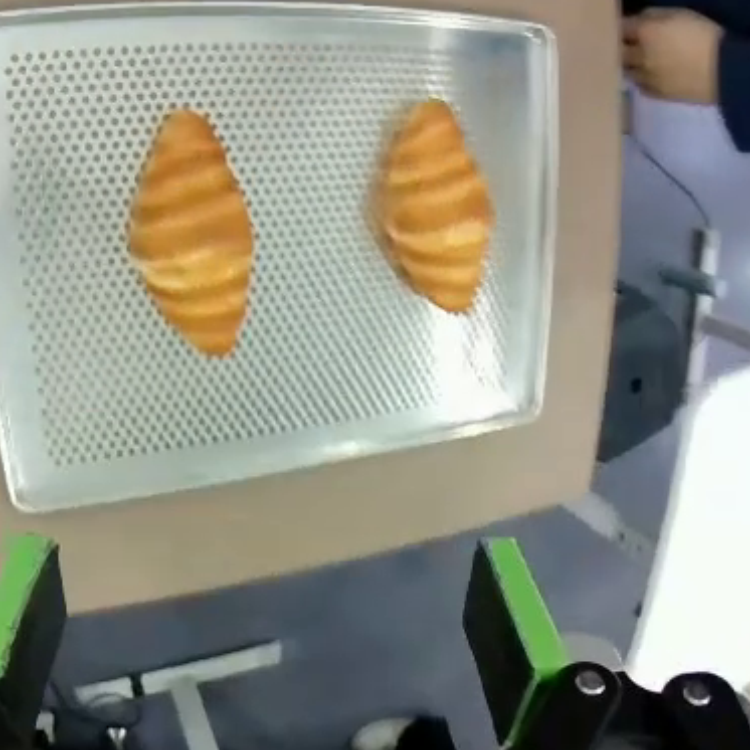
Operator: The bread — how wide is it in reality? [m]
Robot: 0.071
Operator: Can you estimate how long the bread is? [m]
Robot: 0.139
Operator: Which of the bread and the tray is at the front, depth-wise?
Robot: bread
